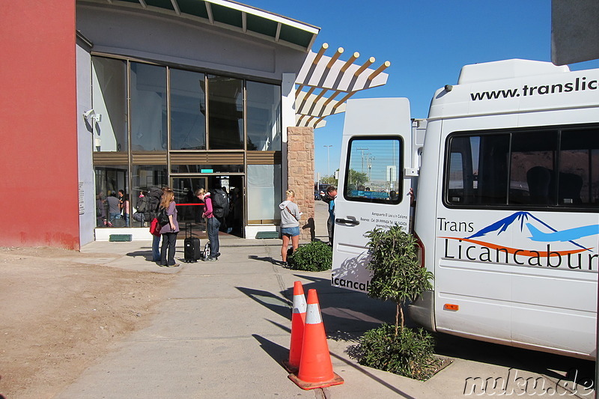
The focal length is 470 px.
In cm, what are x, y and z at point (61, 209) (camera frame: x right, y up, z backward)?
(-624, -25, -1225)

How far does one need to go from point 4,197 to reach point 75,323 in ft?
25.3

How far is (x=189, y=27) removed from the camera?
601 inches

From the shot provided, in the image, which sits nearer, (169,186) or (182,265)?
(182,265)

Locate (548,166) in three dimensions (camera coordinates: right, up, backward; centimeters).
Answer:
(230, 30, -433)

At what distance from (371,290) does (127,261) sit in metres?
7.97

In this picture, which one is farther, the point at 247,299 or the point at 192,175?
the point at 192,175

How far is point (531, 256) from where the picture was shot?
4.30 metres

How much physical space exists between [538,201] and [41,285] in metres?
6.98

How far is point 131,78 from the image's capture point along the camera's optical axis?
15.3 meters

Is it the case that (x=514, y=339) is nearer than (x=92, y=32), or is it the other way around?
(x=514, y=339)

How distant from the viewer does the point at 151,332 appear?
604 centimetres

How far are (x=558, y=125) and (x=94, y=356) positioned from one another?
17.3 feet

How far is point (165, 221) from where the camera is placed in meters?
10.4

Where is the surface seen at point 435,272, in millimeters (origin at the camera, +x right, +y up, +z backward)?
(1400, -756, -4820)

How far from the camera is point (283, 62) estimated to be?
16.0 meters

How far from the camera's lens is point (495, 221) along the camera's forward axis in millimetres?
4504

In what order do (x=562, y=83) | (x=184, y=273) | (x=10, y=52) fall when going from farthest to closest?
(x=10, y=52) → (x=184, y=273) → (x=562, y=83)

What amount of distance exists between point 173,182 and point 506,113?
1252 cm

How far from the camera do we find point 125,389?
167 inches

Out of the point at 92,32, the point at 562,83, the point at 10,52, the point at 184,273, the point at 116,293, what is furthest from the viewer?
the point at 92,32

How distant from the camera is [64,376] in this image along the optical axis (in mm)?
4516

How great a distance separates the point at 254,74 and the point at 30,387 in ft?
43.4
